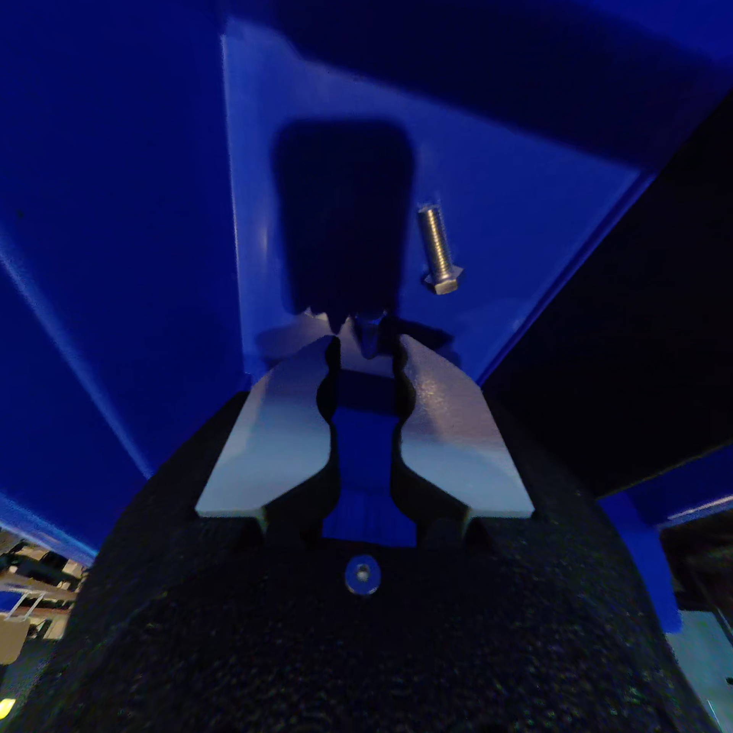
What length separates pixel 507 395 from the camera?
0.145m

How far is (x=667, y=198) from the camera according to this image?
88 millimetres

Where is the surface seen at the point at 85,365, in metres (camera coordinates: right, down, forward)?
(-0.061, 0.000, 0.067)

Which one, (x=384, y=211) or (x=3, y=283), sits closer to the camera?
(x=3, y=283)

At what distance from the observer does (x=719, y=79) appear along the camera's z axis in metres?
0.079

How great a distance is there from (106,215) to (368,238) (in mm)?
80

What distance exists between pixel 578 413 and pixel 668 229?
5.8 cm

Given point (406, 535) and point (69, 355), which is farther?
point (406, 535)

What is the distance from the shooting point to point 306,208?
0.112 meters

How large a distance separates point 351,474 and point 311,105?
0.530 feet

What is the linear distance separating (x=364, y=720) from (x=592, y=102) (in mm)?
141

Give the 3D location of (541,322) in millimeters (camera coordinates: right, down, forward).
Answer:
(75, -19, 131)

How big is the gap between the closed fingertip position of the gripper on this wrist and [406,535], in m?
0.103

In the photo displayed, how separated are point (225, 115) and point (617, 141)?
0.387 ft

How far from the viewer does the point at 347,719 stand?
0.121 feet

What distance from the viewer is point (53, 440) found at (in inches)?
2.50

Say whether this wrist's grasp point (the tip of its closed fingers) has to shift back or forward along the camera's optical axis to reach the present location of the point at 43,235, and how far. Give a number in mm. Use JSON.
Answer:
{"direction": "back", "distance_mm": 93}

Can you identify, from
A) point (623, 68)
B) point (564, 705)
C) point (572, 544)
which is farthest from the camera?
point (623, 68)

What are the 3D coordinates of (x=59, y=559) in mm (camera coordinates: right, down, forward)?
(-2642, 1665, 2648)

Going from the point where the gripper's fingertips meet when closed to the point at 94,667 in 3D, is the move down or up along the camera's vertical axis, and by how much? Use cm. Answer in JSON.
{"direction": "down", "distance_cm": 5.1}

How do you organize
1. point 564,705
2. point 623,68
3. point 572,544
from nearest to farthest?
point 564,705
point 572,544
point 623,68

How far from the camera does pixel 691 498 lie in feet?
0.583

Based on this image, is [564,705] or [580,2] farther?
[580,2]

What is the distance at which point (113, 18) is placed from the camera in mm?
53

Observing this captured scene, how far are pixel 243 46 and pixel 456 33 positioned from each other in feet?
0.183

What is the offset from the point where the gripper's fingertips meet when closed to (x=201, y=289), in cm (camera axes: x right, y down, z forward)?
(-5.7, -1.7, -3.8)

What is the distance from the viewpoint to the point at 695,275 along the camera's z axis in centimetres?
7.6
